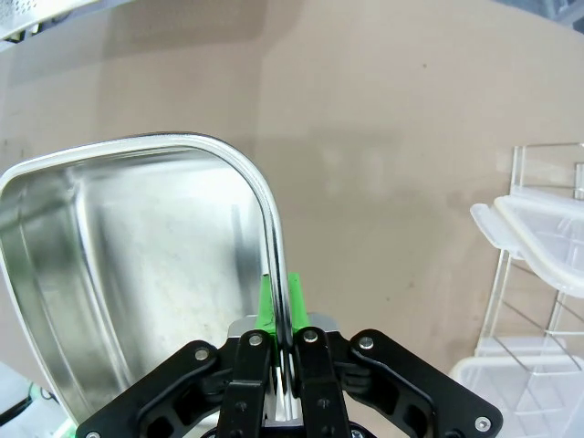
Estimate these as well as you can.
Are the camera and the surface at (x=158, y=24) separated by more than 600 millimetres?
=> No.
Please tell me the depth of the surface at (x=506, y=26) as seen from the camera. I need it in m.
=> The surface at (x=506, y=26) sits about 0.250 metres away.
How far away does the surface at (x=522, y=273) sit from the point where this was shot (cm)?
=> 28.2 centimetres from the camera.
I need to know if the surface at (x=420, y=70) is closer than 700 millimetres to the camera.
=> Yes.
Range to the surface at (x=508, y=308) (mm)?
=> Its depth is about 288 millimetres.
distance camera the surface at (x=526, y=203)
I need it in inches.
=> 10.6 inches from the camera.
